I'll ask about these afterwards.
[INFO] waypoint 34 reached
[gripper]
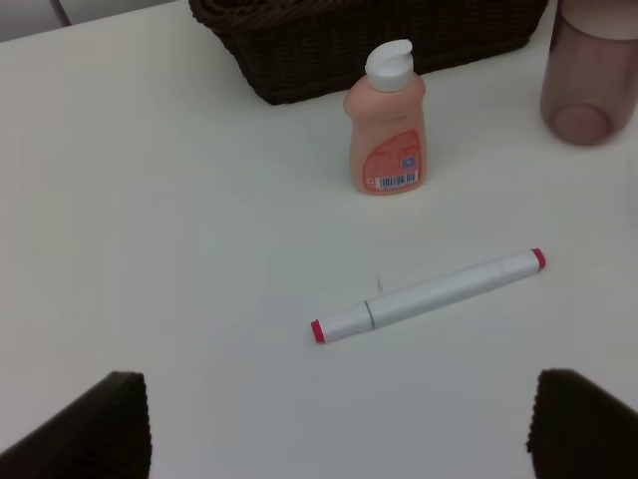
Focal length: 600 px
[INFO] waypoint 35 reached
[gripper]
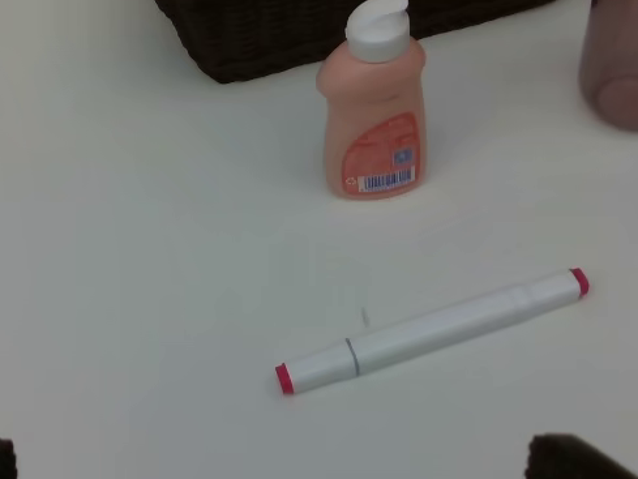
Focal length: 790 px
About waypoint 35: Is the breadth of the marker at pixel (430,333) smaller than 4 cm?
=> yep
